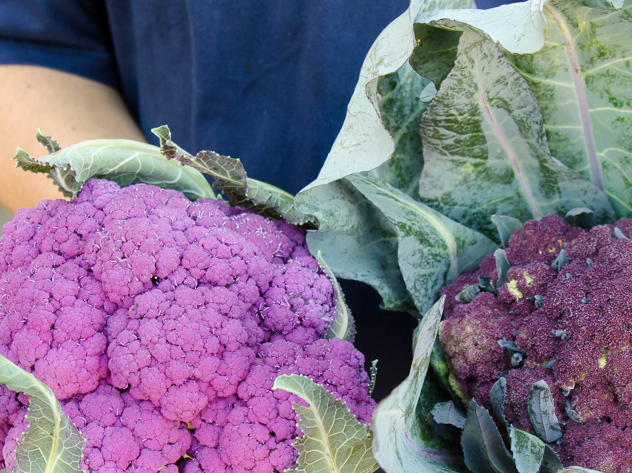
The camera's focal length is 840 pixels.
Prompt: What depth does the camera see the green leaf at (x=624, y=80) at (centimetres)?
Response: ~46.5 cm

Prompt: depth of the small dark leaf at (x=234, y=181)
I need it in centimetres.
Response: ~46.1 cm

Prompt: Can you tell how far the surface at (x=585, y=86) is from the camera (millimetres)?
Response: ~472 mm

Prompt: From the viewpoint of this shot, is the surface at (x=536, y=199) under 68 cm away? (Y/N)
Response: Y

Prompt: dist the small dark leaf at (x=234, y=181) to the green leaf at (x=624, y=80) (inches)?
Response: ~8.7 in

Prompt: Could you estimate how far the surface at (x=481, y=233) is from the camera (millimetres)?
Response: ~516 mm

